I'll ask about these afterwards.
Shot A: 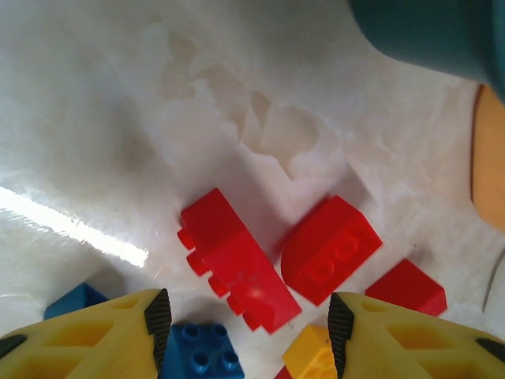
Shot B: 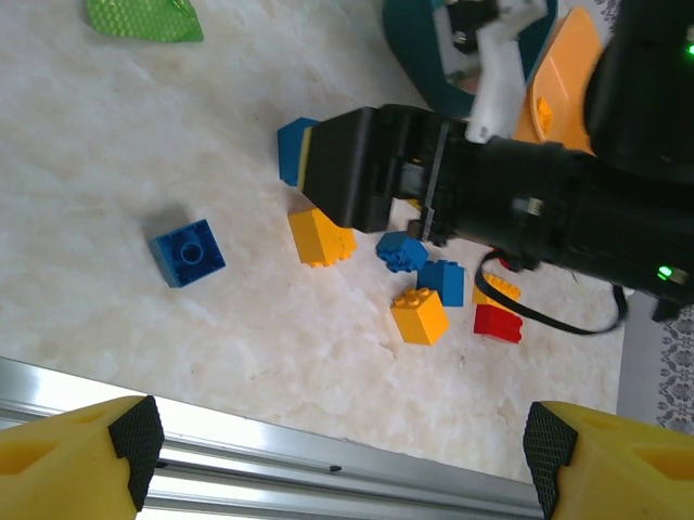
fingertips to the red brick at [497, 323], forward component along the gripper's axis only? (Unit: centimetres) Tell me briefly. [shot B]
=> Around 32 centimeters forward.
